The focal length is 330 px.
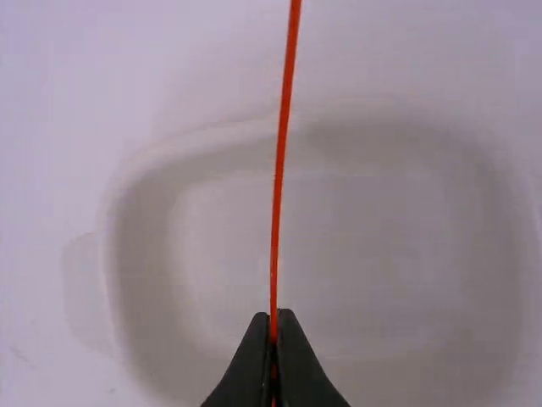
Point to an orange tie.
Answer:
(279, 170)

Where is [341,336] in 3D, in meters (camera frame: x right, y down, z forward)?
(0.038, 0.071, 0.183)

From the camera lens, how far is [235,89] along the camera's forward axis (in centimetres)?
18.4

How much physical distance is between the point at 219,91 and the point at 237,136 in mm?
48

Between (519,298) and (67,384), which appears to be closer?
(519,298)

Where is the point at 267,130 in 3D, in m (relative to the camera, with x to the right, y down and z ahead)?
(-0.002, -0.035, 0.149)

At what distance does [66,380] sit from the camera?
0.732ft

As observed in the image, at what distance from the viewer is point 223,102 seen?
0.19 m

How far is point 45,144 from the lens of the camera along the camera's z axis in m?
0.21

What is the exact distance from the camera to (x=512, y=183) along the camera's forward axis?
0.15 m

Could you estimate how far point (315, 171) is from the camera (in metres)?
0.18

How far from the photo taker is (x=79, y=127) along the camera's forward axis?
0.670 ft

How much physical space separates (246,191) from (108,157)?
90 mm

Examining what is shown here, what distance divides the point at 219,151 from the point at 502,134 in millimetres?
138

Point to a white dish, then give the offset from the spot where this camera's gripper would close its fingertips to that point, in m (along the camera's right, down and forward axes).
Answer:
[128, 213], offset (-0.072, -0.032, 0.070)

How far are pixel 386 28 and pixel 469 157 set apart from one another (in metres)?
0.08

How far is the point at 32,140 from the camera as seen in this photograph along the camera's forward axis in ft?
0.69

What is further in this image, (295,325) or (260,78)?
(260,78)

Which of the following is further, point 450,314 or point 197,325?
point 197,325
